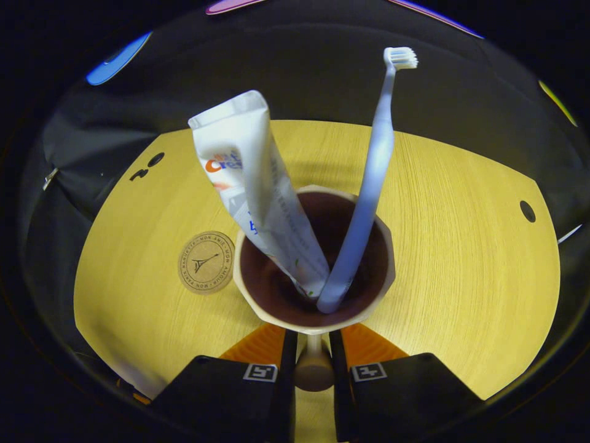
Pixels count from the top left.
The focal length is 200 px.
Which is the far one, the spot at pixel column 211, row 336 or the spot at pixel column 256, row 191?
Answer:
The spot at pixel column 211, row 336
Which is the far one, the spot at pixel column 316, row 106 or the spot at pixel column 388, row 298?
Answer:
The spot at pixel column 316, row 106
Which is the far one, the spot at pixel column 402, row 182 or the spot at pixel column 196, row 173?
Answer:
The spot at pixel column 196, row 173
How far away does the spot at pixel column 195, row 276 sit from the point where this was shot?
Answer:
~22.4 cm
